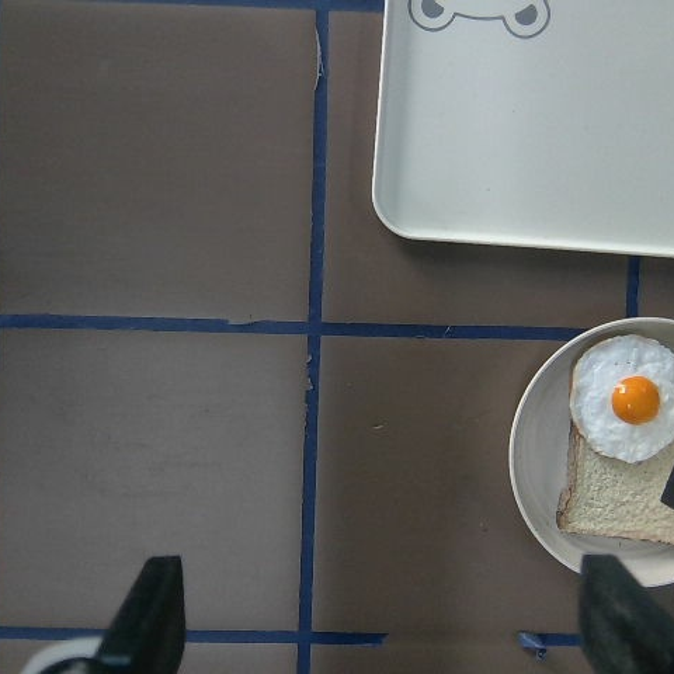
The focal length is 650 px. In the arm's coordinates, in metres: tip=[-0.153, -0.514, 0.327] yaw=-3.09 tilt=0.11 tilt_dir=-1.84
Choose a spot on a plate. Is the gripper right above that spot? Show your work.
Plate: at (538, 443)
Going straight down, the gripper lands at: (330, 412)
Gap right in the image: about 0.154 m
Gap up in the image: about -0.025 m
Image right, in the arm's axes = (cos(yaw), sin(yaw)) = (cos(-3.09), sin(-3.09)) = (-0.999, -0.052)
Image up, in the arm's axes = (-sin(yaw), cos(yaw)) = (0.052, -0.999)
Move = gap right * image right + gap up * image up = 0.154 * (-0.999, -0.052) + (-0.025) * (0.052, -0.999) = (-0.155, 0.017) m
Goal = tip + move = (-0.153, -0.514) + (-0.155, 0.017) = (-0.308, -0.497) m
Distance to move = sqrt((-0.155)^2 + 0.017^2) = 0.156 m
Lined up (within 0.02 m)? 0.156 >= 0.02, so no
